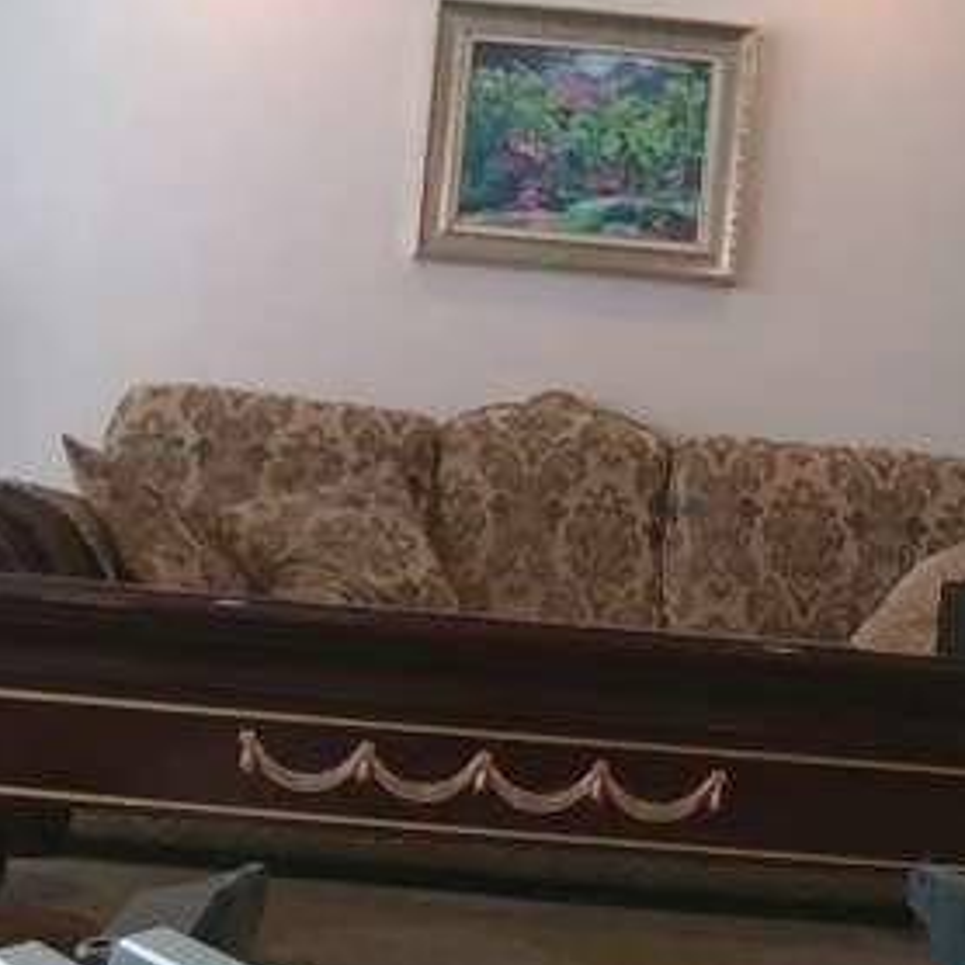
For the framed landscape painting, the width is 0.79m.
